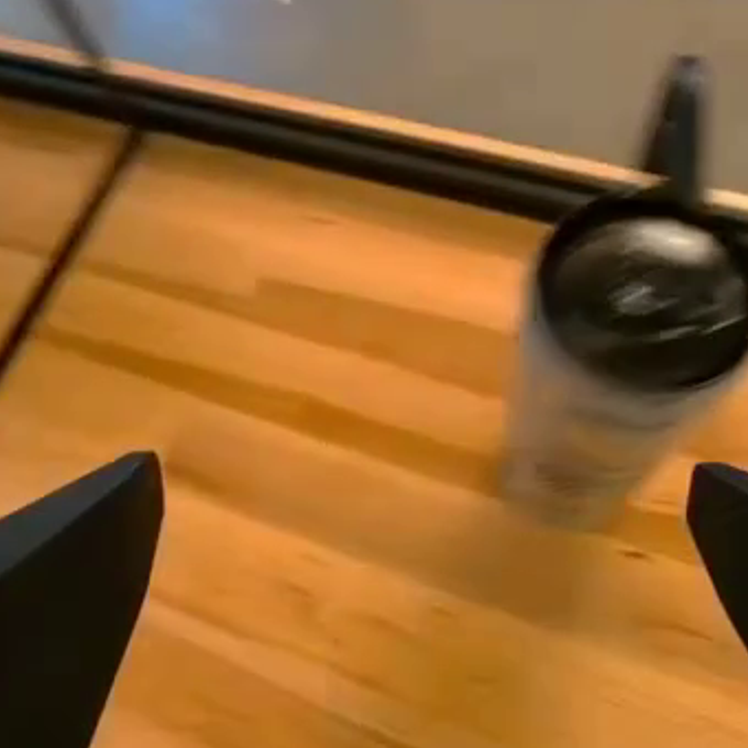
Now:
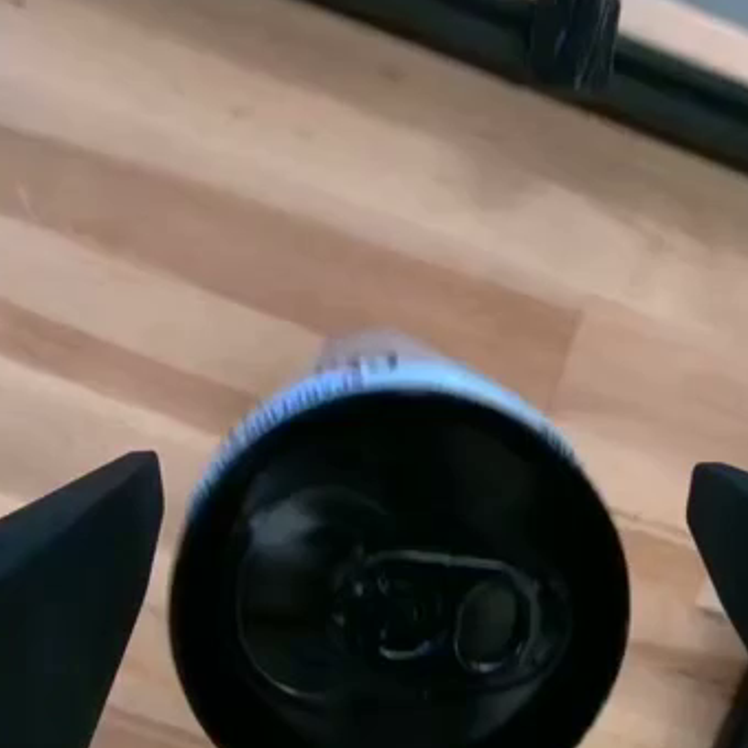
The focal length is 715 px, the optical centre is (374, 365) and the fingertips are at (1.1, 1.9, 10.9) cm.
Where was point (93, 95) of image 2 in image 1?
[371, 269]
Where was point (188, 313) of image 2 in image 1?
[433, 399]
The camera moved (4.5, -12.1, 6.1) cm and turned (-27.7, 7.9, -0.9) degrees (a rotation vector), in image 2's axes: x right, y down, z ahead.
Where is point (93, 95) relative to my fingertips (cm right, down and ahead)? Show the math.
In image 1: (371, 269)
Lens distortion: small
With the camera's turn undone = (371, 269) rotated by (27.7, -7.9, 0.9) degrees = (263, -148)
Parallax in y = -148 - 95 = -243 px
Pixels from centre = -148 - 365 = -513 px
Depth = (focal length * move down - pixels from centre * move ahead) / parallax = (715 * (-12.1) - (-513) * 6.1) / (-243) = (-8651.5 - (-3129.3)) / (-243) = -5522.2 / (-243) = 22.7 cm
Right of the camera = (x - centre x) * depth / focal length = (93 - 374) * 22.7 / 715 = -8.9 cm
Down from the camera = (y - centre y) * depth / focal length = (95 - 365) * 22.7 / 715 = -8.6 cm
Offset = (right, down, depth) - fingertips = (-8.9, -8.6, 22.7) - (1.1, 1.9, 10.9) = (-10.0, -10.5, 11.8) cm
Is that point where the fingertips would close? no
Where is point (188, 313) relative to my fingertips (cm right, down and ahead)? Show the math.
In image 1: (433, 399)
Lens distortion: small
With the camera's turn undone = (433, 399) rotated by (27.7, -7.9, 0.9) degrees = (336, 32)
Parallax in y = 32 - 313 = -281 px
Pixels from centre = 32 - 365 = -333 px
Depth = (focal length * move down - pixels from centre * move ahead) / parallax = (715 * (-12.1) - (-333) * 6.1) / (-281) = (-8651.5 - (-2031.3)) / (-281) = -6620.2 / (-281) = 23.6 cm
Right of the camera = (x - centre x) * depth / focal length = (188 - 374) * 23.6 / 715 = -6.1 cm
Down from the camera = (y - centre y) * depth / focal length = (313 - 365) * 23.6 / 715 = -1.7 cm
Offset = (right, down, depth) - fingertips = (-6.1, -1.7, 23.6) - (1.1, 1.9, 10.9) = (-7.2, -3.6, 12.7) cm
Is that point where the fingertips would close? no
